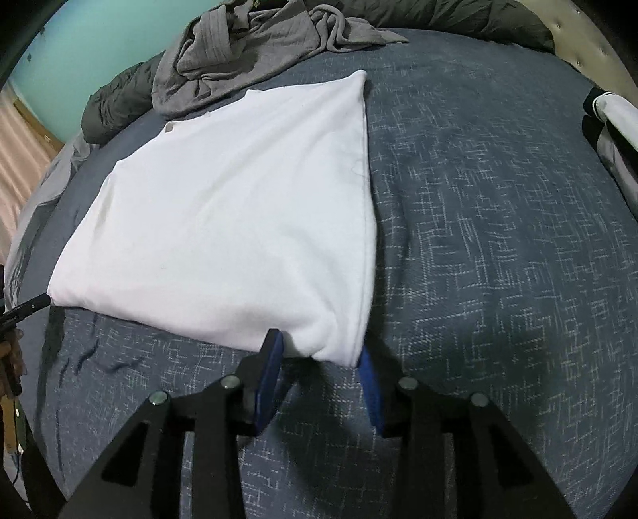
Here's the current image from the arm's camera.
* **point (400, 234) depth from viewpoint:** 13.6cm
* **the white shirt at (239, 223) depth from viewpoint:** 16.3cm
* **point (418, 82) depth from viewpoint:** 22.0cm
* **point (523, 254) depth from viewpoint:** 10.8cm
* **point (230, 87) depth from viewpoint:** 34.4cm
